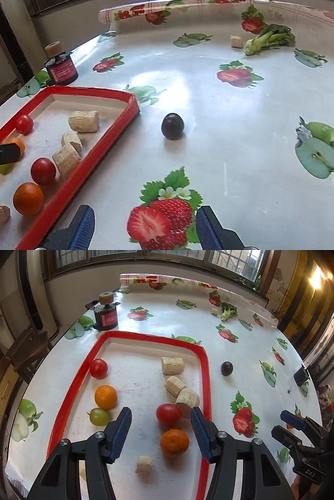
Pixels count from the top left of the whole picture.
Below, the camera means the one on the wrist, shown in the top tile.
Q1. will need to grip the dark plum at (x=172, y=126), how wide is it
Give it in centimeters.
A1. About 2.5 centimeters

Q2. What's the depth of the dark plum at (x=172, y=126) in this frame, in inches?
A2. About 9.3 inches

